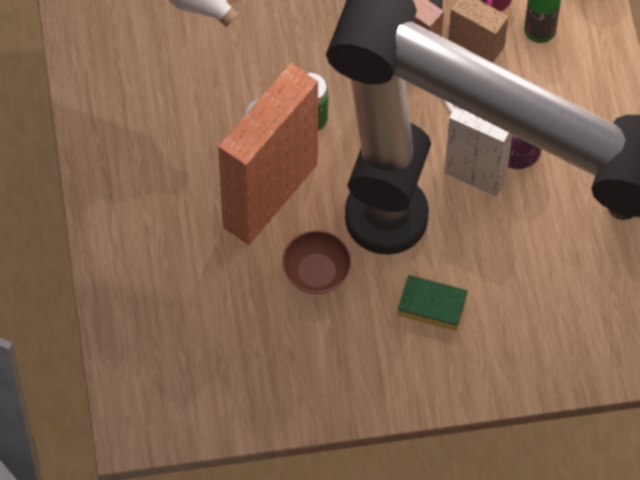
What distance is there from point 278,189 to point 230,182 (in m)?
0.141

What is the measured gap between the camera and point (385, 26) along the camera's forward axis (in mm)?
4219

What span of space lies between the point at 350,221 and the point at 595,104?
0.483m

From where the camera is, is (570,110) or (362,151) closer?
(570,110)

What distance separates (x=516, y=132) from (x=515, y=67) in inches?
26.50

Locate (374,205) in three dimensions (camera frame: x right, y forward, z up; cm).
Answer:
(8.8, 462.3, 5.5)

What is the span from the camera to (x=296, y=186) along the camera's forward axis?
4791 mm

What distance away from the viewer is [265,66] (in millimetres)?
4909

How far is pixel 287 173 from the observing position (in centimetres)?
470.9

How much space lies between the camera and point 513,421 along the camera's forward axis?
4628mm

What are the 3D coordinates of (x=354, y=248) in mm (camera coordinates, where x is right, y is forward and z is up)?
(57, 4753, -14)

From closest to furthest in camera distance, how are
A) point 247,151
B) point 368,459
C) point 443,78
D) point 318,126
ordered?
point 443,78 → point 247,151 → point 318,126 → point 368,459

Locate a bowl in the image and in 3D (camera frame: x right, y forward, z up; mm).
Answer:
(317, 261), at (-4, 4737, -35)

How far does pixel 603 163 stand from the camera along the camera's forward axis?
4.237 meters

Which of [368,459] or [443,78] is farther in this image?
[368,459]

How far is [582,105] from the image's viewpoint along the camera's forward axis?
4877 millimetres

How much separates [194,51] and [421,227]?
0.522 meters

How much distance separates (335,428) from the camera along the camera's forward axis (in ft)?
15.116
